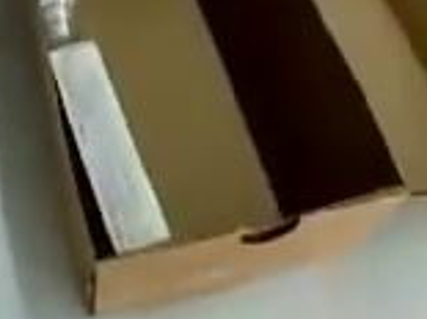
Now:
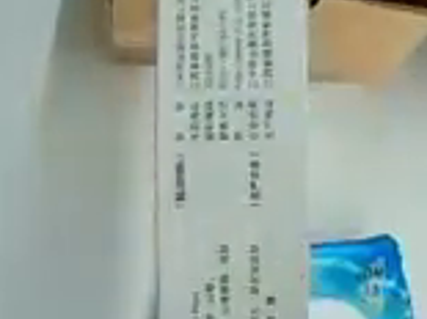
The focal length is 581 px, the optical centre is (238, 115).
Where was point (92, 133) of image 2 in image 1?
out of view
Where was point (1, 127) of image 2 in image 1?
out of view
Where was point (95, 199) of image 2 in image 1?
out of view
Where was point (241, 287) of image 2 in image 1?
out of view
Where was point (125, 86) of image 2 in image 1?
out of view
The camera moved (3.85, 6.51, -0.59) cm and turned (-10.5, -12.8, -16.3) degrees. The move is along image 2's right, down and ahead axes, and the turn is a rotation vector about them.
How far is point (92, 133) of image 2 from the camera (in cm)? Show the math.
Match in image 1: out of view, so can't triangulate
Depth by eye ≈ 30.4 cm
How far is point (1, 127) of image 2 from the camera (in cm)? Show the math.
Match in image 1: out of view, so can't triangulate
Depth by eye ≈ 29.6 cm
